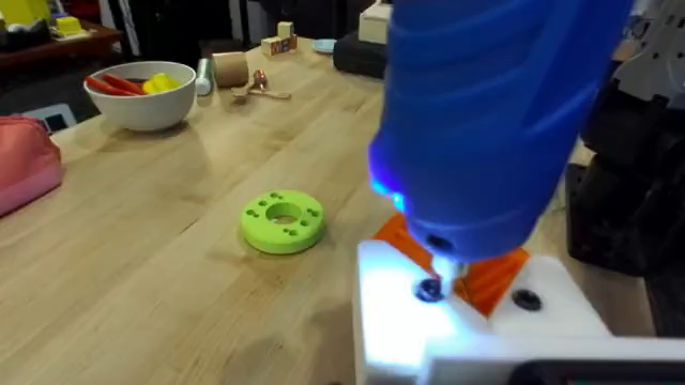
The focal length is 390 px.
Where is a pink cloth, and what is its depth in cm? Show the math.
Pixel: (26, 166)
Edges: (31, 117), (31, 201)
Apparent size = 201 − 117 = 84 px
True size ≈ 10.0 cm
Depth = focal length × true size ÷ apparent size = 390 × 10.0 ÷ 84 = 46.4 cm
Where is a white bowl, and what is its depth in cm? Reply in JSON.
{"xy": [140, 102], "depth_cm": 52.4}
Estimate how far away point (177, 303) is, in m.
0.342
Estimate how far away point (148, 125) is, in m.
0.560
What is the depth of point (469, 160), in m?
0.084
